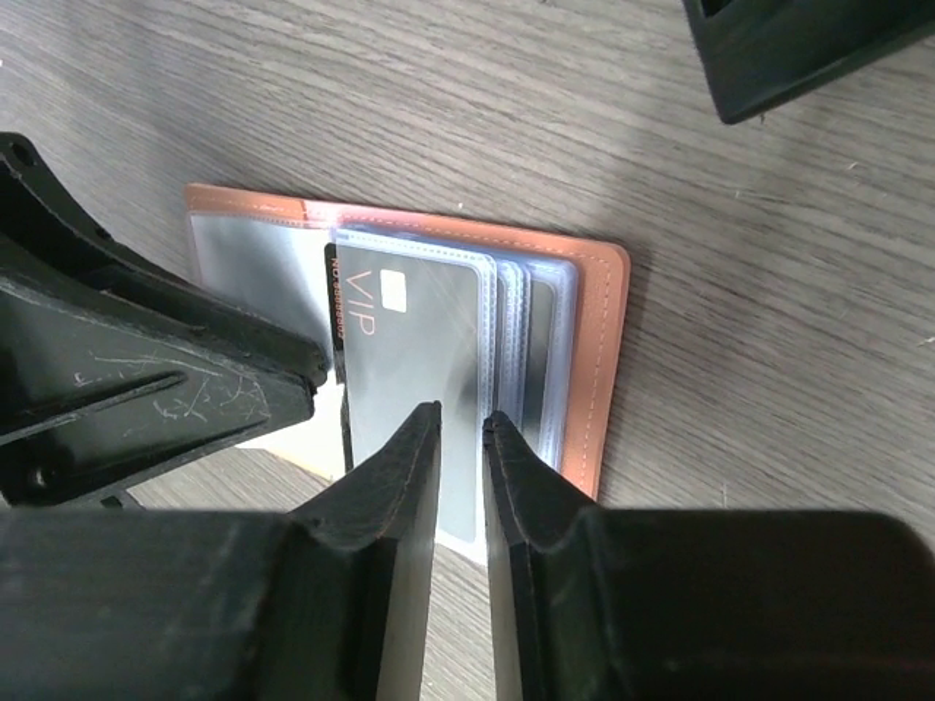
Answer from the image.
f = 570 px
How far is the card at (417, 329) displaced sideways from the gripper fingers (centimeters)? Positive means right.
-1.2

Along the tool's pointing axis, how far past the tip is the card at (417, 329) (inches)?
1.0

